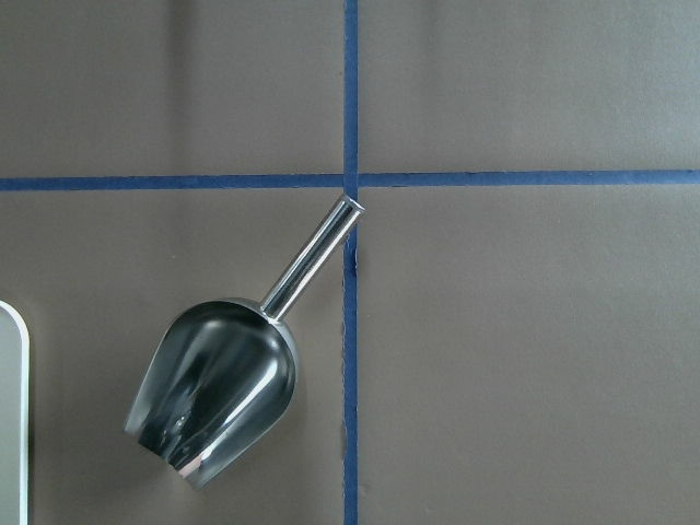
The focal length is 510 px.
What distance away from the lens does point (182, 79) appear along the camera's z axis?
1.259 feet

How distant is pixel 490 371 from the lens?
1.224ft

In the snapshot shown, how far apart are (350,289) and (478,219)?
108mm

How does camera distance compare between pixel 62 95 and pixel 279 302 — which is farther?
pixel 62 95

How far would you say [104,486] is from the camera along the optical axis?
1.263 ft

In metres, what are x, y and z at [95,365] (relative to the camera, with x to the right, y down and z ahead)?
(-0.195, 0.080, 0.386)

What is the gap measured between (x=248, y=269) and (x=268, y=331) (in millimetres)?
65

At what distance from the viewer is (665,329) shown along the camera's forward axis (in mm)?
368

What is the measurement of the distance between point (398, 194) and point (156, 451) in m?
0.258

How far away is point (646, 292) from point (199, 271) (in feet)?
1.087

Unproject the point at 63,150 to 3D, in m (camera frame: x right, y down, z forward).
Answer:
(-0.221, -0.085, 0.388)

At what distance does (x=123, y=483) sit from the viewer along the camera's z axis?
15.13 inches

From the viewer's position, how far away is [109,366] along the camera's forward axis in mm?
386

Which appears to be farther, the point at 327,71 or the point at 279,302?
the point at 327,71

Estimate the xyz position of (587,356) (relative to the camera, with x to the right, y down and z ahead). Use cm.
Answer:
(17.3, 7.0, 37.0)

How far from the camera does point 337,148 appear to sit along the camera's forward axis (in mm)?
379

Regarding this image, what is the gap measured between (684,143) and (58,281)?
479 millimetres

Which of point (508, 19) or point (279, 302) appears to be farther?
point (508, 19)

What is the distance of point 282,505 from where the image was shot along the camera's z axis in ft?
1.243

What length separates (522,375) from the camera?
0.372 metres
